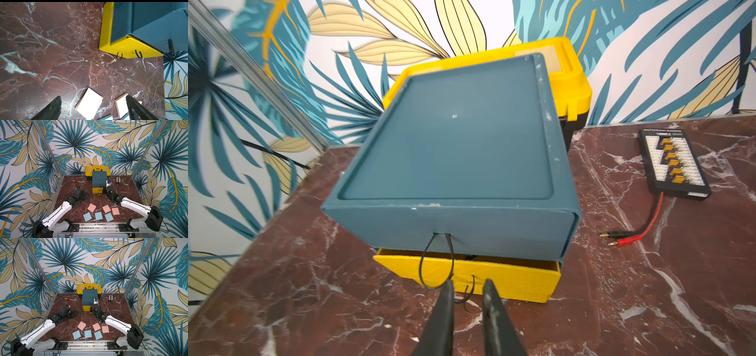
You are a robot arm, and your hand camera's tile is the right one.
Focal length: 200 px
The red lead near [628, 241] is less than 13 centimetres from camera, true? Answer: no
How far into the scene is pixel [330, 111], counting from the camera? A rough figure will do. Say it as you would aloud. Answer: sixty centimetres
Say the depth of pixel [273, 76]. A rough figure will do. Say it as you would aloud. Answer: fifty-five centimetres
